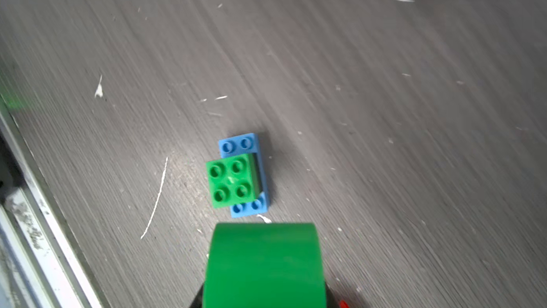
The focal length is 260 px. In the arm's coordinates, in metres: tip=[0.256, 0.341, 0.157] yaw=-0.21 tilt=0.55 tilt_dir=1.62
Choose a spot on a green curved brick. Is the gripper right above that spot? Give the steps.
Green curved brick: at (263, 300)
Going straight down, the gripper lands at: (271, 292)
Gap right in the image ≈ 0.002 m
Gap up in the image ≈ 0.011 m, after correcting for the viewing angle (in raw pixels, the point is below the landing spot)
Image right, in the arm's axes = (cos(yaw), sin(yaw)) = (cos(-0.21), sin(-0.21)) = (0.978, -0.208)
Image up, in the arm's axes = (-sin(yaw), cos(yaw)) = (0.208, 0.978)
Move = gap right × image right + gap up × image up = 0.002 × (0.978, -0.208) + 0.011 × (0.208, 0.978) = (0.004, 0.010) m
Goal = tip + move = (0.256, 0.341) + (0.004, 0.010) = (0.260, 0.351) m
Distance to move = √(0.004² + 0.010²) = 0.011 m
Lined up (within 0.02 m)? 0.011 < 0.02, so yes
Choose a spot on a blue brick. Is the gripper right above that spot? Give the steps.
Blue brick: at (245, 143)
Going straight down, the gripper lands at: (271, 292)
Gap right in the image ≈ -0.043 m
Gap up in the image ≈ 0.057 m
Image right, in the arm's axes = (cos(yaw), sin(yaw)) = (cos(-0.21), sin(-0.21)) = (0.978, -0.208)
Image up, in the arm's axes = (-sin(yaw), cos(yaw)) = (0.208, 0.978)
Move = gap right × image right + gap up × image up = -0.043 × (0.978, -0.208) + 0.057 × (0.208, 0.978) = (-0.030, 0.065) m
Goal = tip + move = (0.256, 0.341) + (-0.030, 0.065) = (0.226, 0.406) m
Distance to move = √((-0.030)² + 0.065²) = 0.072 m
Lined up (within 0.02 m)? 0.072 ≥ 0.02, so no
